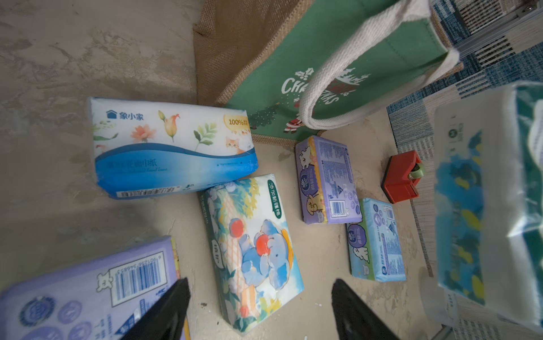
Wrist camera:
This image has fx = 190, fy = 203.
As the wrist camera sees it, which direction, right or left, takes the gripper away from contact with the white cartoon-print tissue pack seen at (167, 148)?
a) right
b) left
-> a
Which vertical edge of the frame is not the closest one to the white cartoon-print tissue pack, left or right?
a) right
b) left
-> a
